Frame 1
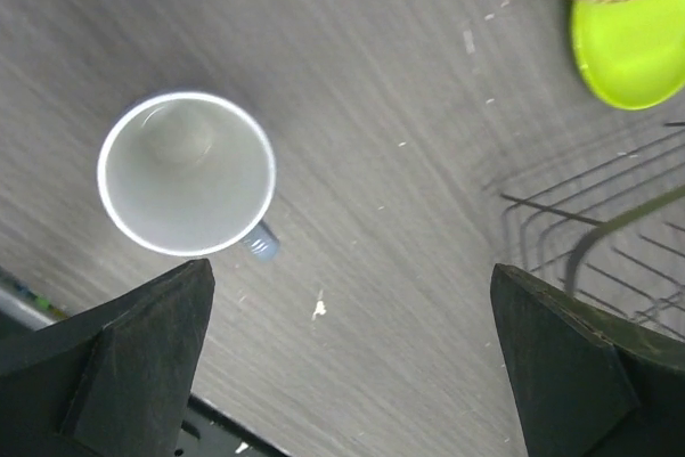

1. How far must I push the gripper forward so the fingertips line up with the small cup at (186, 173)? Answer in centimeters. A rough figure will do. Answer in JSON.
{"value_cm": 11}
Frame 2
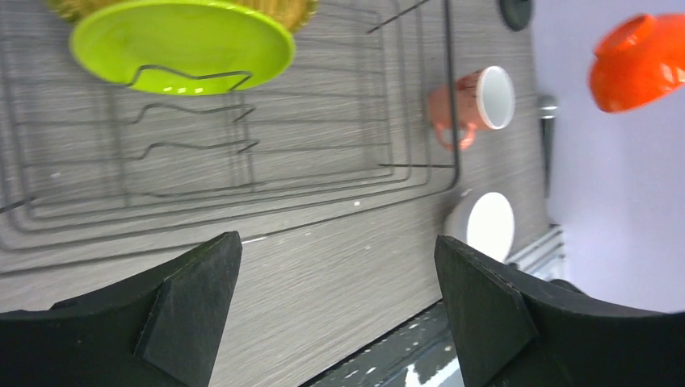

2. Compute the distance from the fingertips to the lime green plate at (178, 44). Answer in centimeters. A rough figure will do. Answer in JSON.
{"value_cm": 20}
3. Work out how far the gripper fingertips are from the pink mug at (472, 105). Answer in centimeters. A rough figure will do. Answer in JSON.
{"value_cm": 36}
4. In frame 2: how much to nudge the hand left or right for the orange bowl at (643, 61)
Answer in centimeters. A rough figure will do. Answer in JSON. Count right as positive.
{"right_cm": 30}
